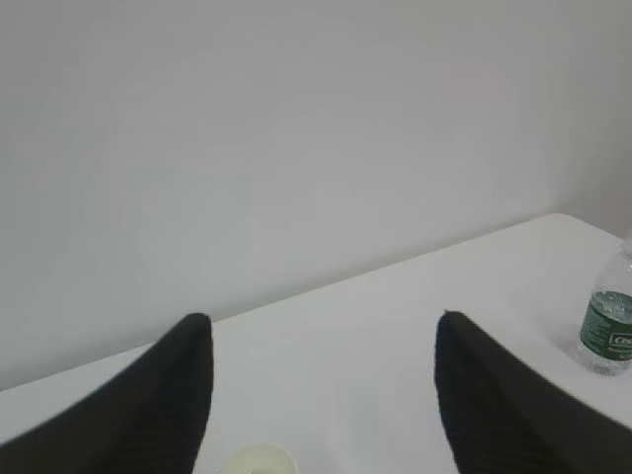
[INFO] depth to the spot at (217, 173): 58.1 cm
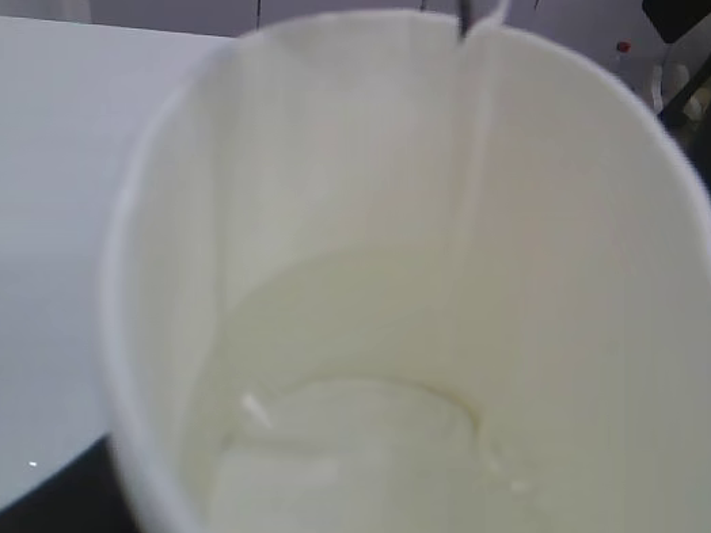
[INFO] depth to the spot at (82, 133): 35.1 cm
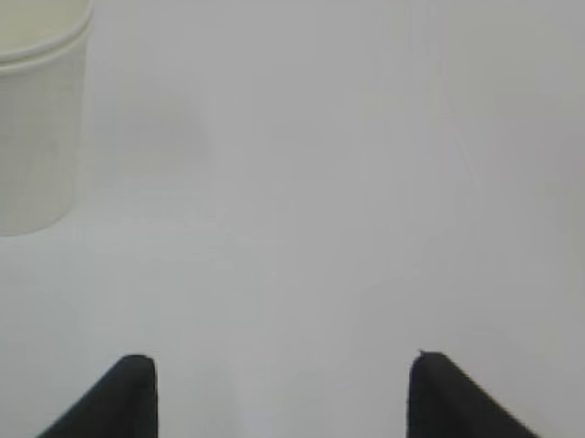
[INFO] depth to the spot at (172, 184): 29.2 cm
